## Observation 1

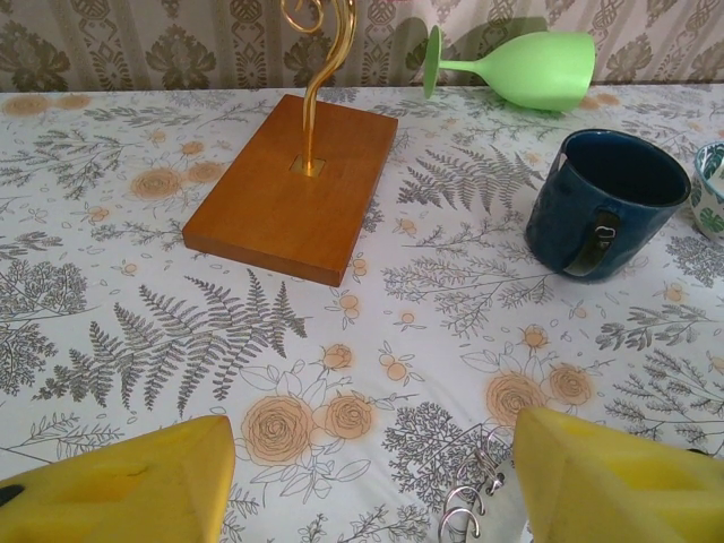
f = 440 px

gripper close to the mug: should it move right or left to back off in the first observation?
left
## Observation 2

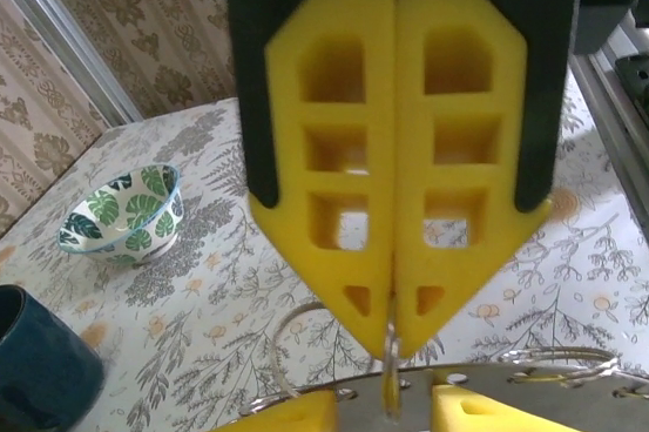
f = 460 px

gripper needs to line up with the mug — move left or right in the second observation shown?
left
